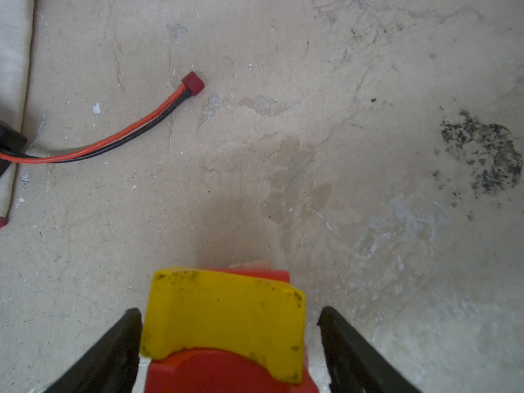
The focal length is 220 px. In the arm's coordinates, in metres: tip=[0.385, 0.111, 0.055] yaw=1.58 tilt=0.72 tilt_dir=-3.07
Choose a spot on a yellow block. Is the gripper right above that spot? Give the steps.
Yellow block: at (239, 314)
Spot straight below the gripper: (226, 321)
Offset right in the image ~ 0.006 m
Offset up in the image ~ 0.005 m
Image right, in the arm's axes = (cos(yaw), sin(yaw)) = (cos(1.58), sin(1.58)) = (-0.009, 1.000)
Image up, in the arm's axes = (-sin(yaw), cos(yaw)) = (-1.000, -0.009)
Move = offset right * image right + offset up * image up = 0.006 * (-0.009, 1.000) + 0.005 * (-1.000, -0.009) = (-0.005, 0.006) m
New position = tip + move = (0.385, 0.111) + (-0.005, 0.006) = (0.380, 0.117) m
Length of the move = sqrt((-0.005)**2 + 0.006**2) = 0.008 m
Lined up (within 0.02 m)? 0.008 < 0.02, so yes
